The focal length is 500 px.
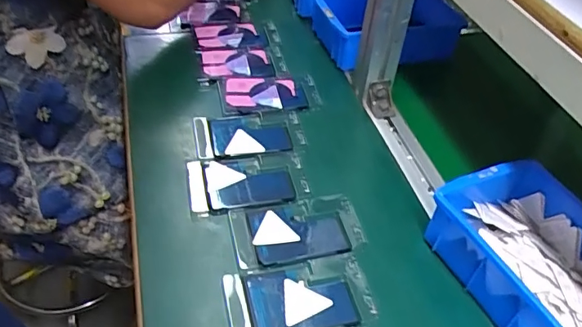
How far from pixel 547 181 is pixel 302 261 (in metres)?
0.25

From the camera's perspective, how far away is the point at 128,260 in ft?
2.56

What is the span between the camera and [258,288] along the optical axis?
43.7 centimetres

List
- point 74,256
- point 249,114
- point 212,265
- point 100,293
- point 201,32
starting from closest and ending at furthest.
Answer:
1. point 212,265
2. point 249,114
3. point 201,32
4. point 74,256
5. point 100,293

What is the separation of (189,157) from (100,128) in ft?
0.86

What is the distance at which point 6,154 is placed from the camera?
70.3 centimetres

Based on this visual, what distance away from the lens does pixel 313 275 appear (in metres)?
0.45

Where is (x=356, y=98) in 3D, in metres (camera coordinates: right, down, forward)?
(0.086, -0.085, 0.657)

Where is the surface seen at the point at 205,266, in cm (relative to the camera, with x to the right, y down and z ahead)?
(-7.8, 9.4, 45.6)

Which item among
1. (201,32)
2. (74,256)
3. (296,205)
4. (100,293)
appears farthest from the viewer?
(100,293)

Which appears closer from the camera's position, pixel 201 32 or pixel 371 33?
pixel 371 33

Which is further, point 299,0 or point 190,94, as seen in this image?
point 299,0

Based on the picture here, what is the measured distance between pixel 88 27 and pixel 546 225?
640 mm

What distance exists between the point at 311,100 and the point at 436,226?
0.24 meters

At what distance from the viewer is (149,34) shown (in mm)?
703

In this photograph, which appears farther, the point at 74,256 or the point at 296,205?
the point at 74,256

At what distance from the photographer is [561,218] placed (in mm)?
478

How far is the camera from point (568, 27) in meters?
0.37

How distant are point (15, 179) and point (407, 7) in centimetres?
57.8

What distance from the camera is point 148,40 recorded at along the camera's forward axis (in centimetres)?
70.9

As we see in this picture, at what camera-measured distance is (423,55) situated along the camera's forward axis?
2.349 ft

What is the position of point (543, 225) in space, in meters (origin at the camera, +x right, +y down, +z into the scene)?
(0.251, 0.061, 0.497)

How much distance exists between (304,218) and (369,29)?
0.25 meters
